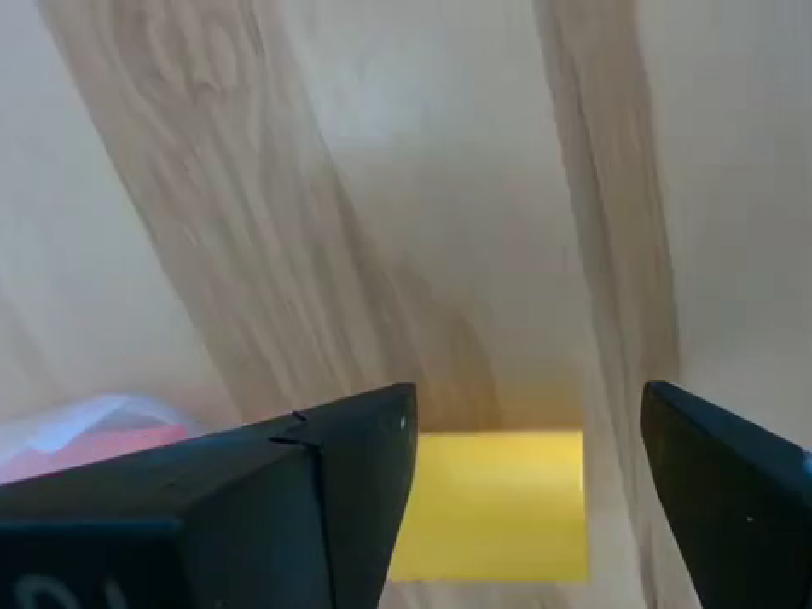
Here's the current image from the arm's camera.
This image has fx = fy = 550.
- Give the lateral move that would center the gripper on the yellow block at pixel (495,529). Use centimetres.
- Left by 0.7 centimeters.
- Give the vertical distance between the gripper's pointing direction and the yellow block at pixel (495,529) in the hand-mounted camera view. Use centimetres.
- Down by 1.7 centimeters.
